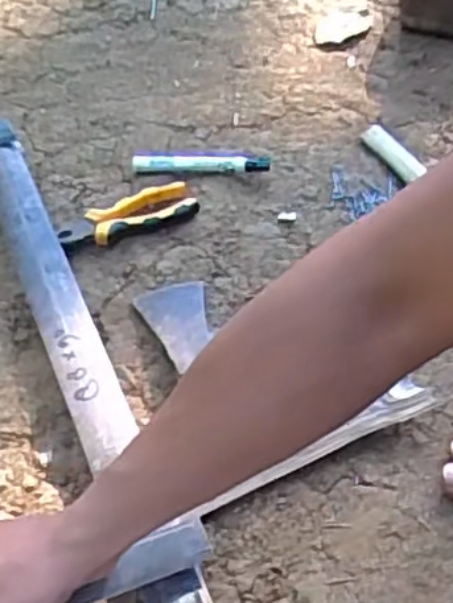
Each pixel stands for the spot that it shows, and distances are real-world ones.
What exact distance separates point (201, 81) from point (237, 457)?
0.639 meters

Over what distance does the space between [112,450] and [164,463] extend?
0.174m

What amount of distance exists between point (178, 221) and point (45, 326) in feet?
0.586

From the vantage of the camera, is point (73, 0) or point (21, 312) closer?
point (21, 312)

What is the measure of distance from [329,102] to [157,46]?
23.1cm

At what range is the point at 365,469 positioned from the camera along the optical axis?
0.629m

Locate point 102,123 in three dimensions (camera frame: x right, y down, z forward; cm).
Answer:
(-13.7, -19.8, 91.0)

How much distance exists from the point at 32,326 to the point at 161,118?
0.318m

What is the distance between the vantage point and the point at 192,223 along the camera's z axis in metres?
0.798

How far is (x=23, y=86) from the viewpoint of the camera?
951 millimetres

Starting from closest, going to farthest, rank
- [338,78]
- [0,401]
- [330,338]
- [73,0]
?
[330,338] → [0,401] → [338,78] → [73,0]

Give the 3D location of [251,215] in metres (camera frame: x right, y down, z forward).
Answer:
(0.026, -0.086, 0.810)

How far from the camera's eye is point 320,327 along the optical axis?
0.391 meters

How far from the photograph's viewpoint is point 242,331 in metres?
0.406

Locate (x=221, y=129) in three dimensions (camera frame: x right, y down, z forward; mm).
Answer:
(-5, -190, 898)

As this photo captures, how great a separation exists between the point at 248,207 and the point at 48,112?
0.893 ft

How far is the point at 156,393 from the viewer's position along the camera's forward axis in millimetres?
681

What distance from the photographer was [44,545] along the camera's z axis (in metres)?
0.475

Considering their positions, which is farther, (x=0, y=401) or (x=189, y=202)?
(x=189, y=202)

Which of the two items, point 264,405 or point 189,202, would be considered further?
point 189,202

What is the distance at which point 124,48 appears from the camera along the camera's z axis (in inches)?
39.66

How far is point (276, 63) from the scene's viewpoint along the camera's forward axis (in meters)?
0.987

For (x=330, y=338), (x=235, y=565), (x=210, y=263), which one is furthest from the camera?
(x=210, y=263)
